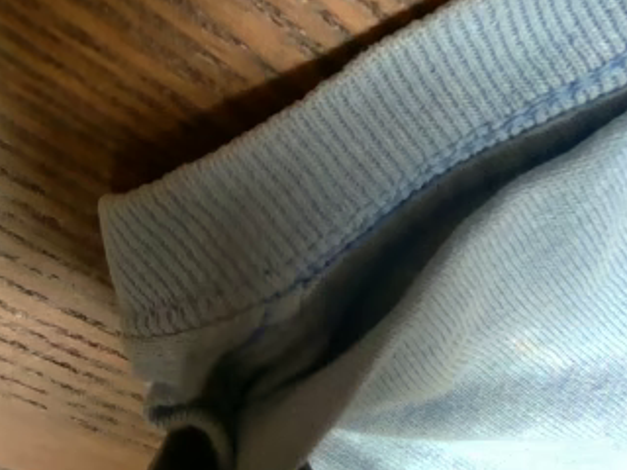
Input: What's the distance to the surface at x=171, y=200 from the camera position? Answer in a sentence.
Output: The surface at x=171, y=200 lies at roughly 7.3 cm from the camera.
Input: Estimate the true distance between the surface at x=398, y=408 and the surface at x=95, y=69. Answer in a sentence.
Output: The Euclidean distance from the surface at x=398, y=408 to the surface at x=95, y=69 measures 6.5 cm.
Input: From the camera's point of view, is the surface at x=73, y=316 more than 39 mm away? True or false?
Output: true
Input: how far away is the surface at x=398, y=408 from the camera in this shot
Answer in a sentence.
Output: The surface at x=398, y=408 appears at a camera distance of 9.8 cm.
